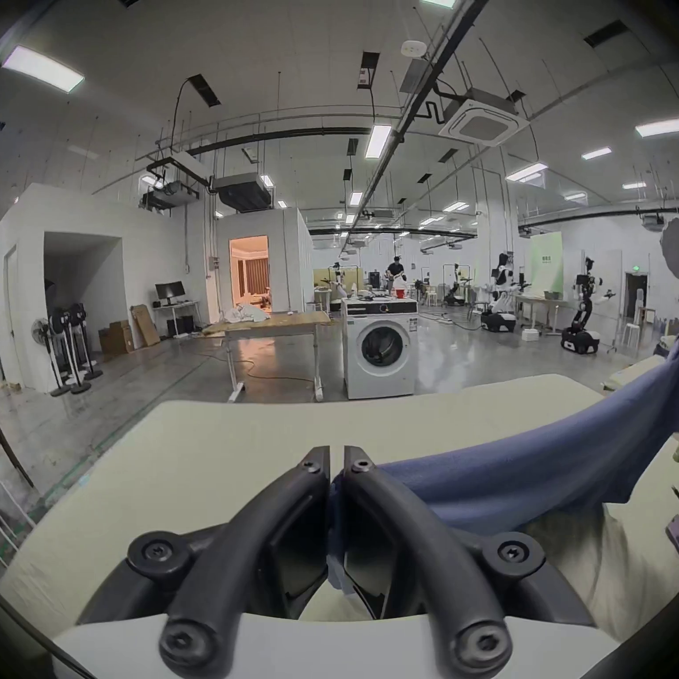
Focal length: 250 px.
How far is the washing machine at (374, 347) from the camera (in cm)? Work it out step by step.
True size ≈ 61.7 cm
Endpoints: (343, 349), (417, 345)
Apparent size = sqrt((417 - 343)^2 + (349 - 345)^2) = 74 px
Depth = focal length * true size / apparent size = 250 * 61.7 / 74 = 208.4 cm
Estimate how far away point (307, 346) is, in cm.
393.2
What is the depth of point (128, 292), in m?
3.847
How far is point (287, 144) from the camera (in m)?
5.626
